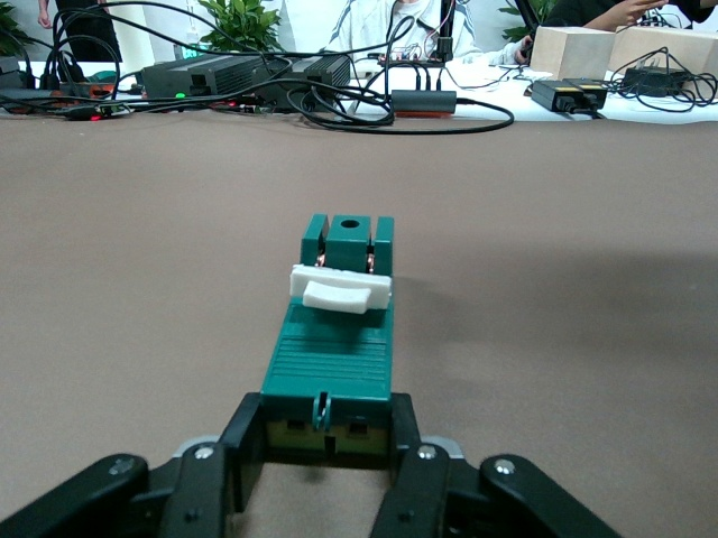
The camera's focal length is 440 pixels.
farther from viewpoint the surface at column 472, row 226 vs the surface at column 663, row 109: The surface at column 663, row 109
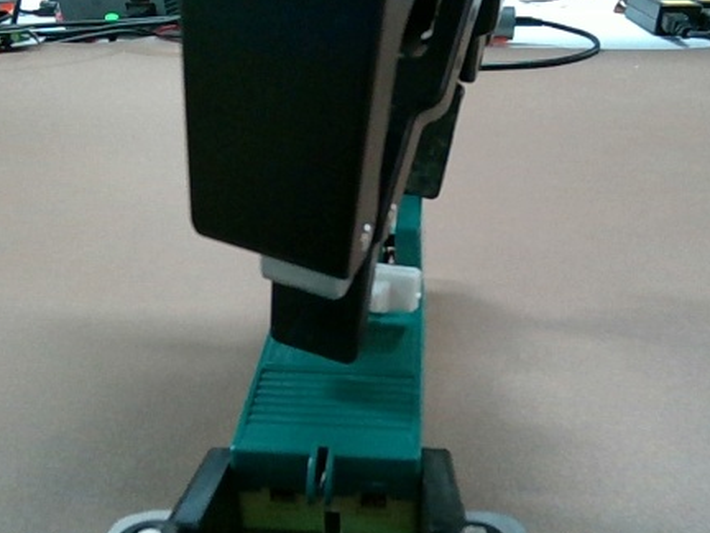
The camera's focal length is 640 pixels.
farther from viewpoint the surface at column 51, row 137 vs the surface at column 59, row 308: The surface at column 51, row 137
